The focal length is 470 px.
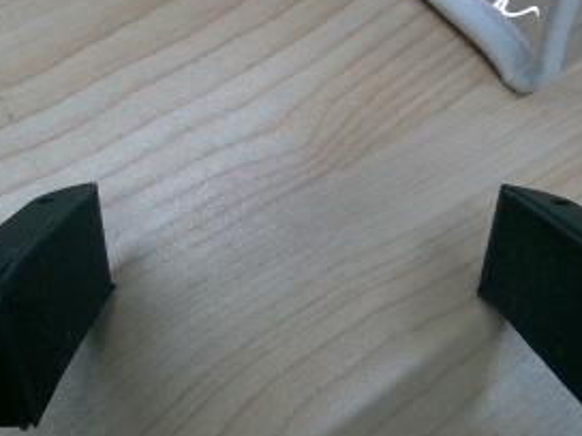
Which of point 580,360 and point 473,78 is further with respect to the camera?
point 473,78

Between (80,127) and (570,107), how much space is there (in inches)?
5.11

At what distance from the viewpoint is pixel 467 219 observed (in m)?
0.113

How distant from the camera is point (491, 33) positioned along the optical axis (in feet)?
0.435

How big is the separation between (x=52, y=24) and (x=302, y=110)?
0.077m

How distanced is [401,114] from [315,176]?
0.030 metres

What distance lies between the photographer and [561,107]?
0.129 metres

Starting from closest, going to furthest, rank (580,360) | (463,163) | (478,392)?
(580,360) → (478,392) → (463,163)

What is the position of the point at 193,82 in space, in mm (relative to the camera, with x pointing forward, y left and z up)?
(125, 26, 37)

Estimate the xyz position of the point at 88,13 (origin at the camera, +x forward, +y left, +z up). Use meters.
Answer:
(0.133, 0.059, 0.059)

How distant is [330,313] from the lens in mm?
101

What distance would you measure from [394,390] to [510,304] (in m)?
0.028

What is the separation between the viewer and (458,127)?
0.124 m

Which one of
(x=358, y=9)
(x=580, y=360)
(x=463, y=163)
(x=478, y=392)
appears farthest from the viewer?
(x=358, y=9)

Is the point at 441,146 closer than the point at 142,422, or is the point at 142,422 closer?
the point at 142,422

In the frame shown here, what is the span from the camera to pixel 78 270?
7.7 centimetres

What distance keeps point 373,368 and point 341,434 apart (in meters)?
0.015

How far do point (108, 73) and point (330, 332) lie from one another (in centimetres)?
9.0

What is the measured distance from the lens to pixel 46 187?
0.357ft

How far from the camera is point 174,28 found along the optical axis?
13.2 centimetres

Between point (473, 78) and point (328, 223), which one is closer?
point (328, 223)

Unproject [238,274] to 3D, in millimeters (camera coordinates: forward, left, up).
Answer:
(103, 12, -13)

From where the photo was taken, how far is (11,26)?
0.129 metres
